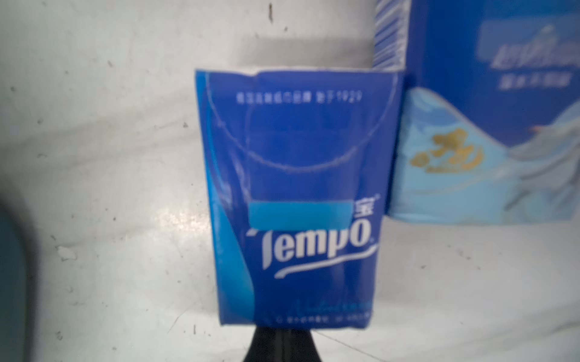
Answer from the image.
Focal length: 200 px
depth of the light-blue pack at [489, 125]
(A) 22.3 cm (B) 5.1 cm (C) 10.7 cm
B
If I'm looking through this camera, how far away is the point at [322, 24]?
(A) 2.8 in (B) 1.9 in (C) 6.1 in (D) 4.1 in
A
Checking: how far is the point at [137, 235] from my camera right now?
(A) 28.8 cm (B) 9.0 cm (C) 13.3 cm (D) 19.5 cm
B
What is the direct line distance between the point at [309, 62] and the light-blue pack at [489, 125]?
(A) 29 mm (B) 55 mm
B
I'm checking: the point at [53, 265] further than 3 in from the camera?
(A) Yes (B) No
A
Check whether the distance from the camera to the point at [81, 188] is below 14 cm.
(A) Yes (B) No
A
